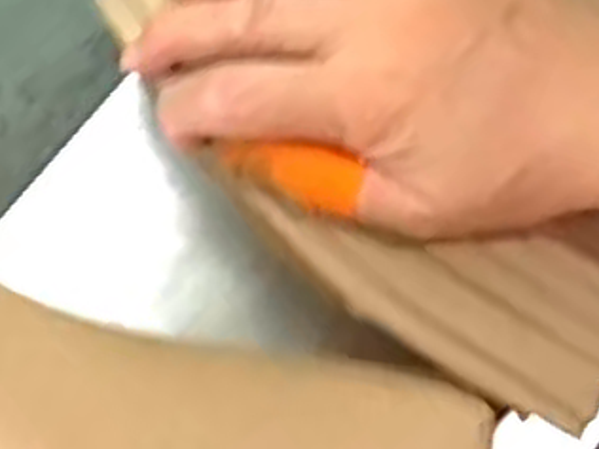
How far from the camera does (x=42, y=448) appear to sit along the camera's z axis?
0.34 m

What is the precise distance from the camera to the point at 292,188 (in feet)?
1.20

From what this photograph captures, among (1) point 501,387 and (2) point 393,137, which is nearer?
(2) point 393,137

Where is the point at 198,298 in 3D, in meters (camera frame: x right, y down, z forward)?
(-0.041, 0.030, 0.487)

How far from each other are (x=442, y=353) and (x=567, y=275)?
0.161ft

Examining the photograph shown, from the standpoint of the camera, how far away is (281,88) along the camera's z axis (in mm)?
346

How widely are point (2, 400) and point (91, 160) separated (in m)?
0.19

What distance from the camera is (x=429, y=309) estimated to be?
1.248 feet

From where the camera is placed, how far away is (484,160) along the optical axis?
0.35 metres

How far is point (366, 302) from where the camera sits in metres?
0.38

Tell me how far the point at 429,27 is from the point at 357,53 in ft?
0.07

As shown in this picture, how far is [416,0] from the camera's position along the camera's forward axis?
13.72 inches

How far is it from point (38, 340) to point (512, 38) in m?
0.17

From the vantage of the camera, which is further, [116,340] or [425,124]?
[116,340]

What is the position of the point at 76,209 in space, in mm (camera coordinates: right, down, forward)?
(-93, -6, 507)

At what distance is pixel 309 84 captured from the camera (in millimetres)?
345

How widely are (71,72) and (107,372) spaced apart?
189 millimetres

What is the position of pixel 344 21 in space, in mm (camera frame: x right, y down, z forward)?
(13, -59, 351)

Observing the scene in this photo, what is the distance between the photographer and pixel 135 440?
0.35 m

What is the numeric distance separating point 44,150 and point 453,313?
21.1 centimetres
